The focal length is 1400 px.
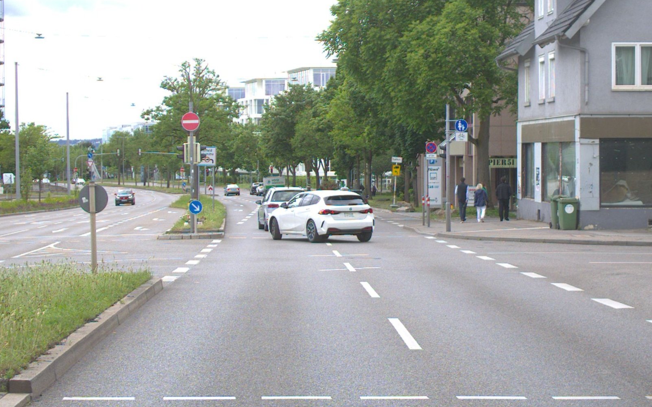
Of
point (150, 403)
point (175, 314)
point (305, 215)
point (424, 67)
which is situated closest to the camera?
point (150, 403)

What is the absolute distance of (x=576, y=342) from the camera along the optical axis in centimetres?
1404

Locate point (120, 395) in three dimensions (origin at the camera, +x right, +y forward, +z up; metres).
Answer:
(-1.51, 10.22, -1.40)

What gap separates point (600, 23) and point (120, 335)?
1249 inches

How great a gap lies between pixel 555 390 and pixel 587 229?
33504 mm

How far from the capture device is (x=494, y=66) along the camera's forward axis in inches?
2297

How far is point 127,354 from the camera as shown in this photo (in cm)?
1260

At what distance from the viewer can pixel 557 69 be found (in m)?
49.4

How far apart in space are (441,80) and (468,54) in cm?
203

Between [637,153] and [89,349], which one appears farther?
[637,153]

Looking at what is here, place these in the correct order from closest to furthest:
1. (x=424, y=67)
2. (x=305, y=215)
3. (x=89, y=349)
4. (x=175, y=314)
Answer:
(x=89, y=349) → (x=175, y=314) → (x=305, y=215) → (x=424, y=67)

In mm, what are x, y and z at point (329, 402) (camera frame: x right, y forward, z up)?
(27, 10003, -1418)

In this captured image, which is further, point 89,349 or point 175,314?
point 175,314

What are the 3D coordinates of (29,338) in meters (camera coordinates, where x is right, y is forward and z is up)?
(-2.40, 11.25, -1.09)

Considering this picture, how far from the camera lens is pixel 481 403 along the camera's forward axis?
10012 mm

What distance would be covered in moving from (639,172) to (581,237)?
547 inches

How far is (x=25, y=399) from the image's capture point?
31.7ft

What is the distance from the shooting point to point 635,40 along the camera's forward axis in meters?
43.6

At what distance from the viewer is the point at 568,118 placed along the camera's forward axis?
4759 centimetres

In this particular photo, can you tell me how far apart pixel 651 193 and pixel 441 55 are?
59.4ft

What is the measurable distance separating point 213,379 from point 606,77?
34383mm

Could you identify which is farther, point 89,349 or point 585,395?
point 89,349

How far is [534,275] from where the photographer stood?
968 inches
